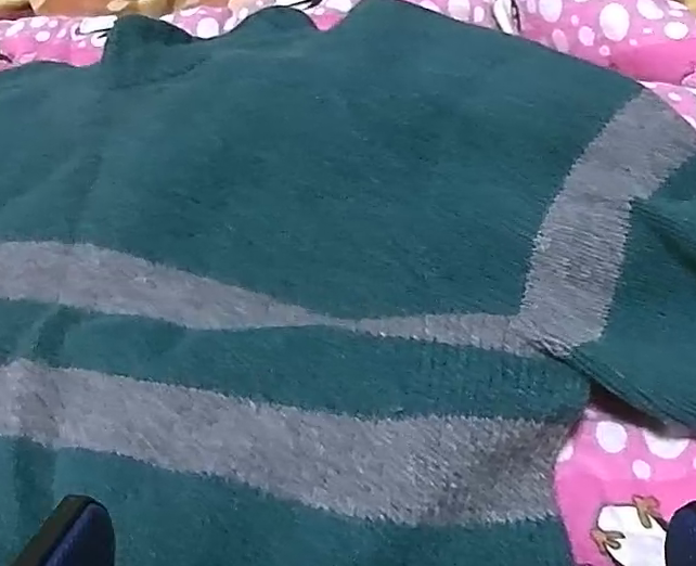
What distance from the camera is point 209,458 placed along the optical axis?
0.19 meters

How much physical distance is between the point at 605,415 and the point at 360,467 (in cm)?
8.0

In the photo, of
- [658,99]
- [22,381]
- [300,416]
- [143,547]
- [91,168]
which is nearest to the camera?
[143,547]

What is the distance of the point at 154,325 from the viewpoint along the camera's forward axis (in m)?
0.23

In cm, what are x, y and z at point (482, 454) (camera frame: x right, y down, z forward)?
(3.7, 4.7, 17.6)

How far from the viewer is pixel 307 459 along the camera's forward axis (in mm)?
185

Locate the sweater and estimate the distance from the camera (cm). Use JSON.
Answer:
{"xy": [187, 214], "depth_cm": 25.6}

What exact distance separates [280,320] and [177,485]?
7.0 centimetres

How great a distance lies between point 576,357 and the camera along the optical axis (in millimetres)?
192

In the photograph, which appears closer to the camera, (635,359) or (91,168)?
(635,359)

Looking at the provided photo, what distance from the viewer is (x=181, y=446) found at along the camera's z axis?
19.4 centimetres

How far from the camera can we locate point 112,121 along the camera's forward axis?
28.4 centimetres

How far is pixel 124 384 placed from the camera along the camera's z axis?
21.2cm

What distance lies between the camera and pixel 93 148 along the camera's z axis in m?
0.28

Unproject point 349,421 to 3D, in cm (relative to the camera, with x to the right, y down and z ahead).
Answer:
(0.0, 4.0, 19.0)

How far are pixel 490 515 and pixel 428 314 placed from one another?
7.2cm

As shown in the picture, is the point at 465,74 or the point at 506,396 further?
the point at 465,74
